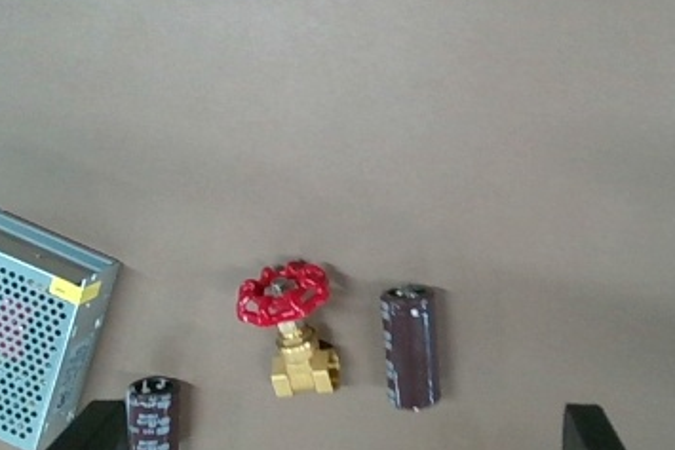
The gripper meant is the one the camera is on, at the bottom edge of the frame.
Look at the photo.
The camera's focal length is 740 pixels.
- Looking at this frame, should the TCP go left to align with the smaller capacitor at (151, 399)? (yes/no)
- Yes.
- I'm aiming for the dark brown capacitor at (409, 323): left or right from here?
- Right.
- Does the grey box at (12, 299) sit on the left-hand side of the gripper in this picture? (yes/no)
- Yes.
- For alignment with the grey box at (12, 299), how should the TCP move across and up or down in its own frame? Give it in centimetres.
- 20.6 centimetres to the left, 3.6 centimetres down.
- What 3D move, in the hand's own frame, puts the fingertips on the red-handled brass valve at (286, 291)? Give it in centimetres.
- 4.6 centimetres to the left, 2.4 centimetres down, 22.4 centimetres forward.
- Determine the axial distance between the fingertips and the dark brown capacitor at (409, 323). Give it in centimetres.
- About 22.5 centimetres.
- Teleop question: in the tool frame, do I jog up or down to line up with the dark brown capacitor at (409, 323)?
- Down.
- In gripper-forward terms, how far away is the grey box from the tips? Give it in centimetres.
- About 25.0 centimetres.
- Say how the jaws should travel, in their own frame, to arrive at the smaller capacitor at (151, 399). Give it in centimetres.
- 12.8 centimetres to the left, 9.4 centimetres down, 24.9 centimetres forward.
